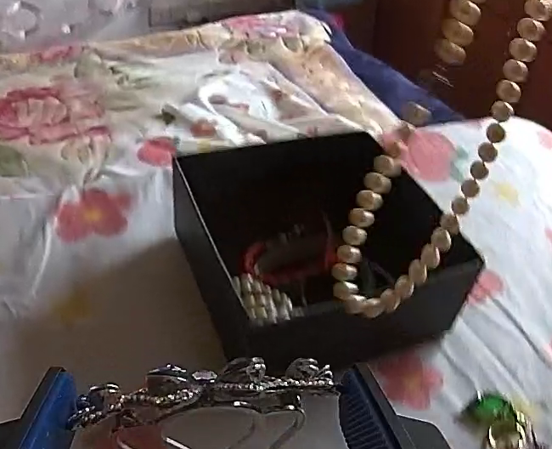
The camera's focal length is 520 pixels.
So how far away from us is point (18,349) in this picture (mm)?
About 241 mm.
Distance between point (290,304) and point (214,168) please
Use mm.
About 90 mm.
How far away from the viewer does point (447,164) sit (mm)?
About 420 mm.
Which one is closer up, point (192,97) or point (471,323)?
Point (471,323).
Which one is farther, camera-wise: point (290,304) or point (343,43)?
Point (343,43).
